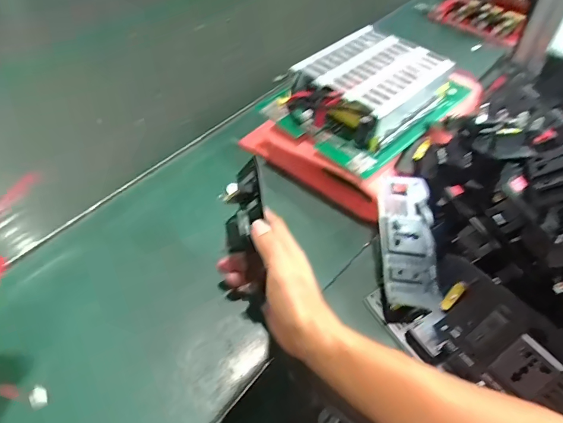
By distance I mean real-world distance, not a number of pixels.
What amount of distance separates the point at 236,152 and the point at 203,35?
33.4 centimetres

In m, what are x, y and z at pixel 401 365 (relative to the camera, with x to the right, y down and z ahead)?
(0.093, 0.120, 0.328)

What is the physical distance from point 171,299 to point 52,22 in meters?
0.671

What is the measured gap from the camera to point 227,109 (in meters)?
0.781

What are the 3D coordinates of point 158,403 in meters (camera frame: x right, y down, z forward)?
(-0.128, 0.201, 0.442)

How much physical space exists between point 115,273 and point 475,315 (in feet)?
1.242

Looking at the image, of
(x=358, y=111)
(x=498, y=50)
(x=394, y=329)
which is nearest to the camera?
(x=394, y=329)

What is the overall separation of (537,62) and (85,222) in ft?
2.116

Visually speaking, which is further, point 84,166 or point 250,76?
point 84,166

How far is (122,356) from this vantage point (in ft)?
1.478

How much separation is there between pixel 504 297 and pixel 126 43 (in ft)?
2.573

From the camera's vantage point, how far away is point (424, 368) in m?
0.336

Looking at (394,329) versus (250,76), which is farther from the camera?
(250,76)

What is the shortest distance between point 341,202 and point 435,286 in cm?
15.6

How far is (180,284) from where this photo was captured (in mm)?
473

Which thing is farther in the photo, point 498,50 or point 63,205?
point 63,205

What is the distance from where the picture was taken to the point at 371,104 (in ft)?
1.577

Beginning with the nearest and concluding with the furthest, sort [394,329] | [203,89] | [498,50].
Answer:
1. [394,329]
2. [498,50]
3. [203,89]

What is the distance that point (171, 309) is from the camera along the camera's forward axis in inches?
18.44

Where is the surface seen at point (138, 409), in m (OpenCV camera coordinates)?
(-0.148, 0.205, 0.437)

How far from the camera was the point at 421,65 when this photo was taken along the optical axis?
0.525 meters

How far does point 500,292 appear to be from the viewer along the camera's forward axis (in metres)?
0.402

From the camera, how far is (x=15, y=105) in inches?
32.72
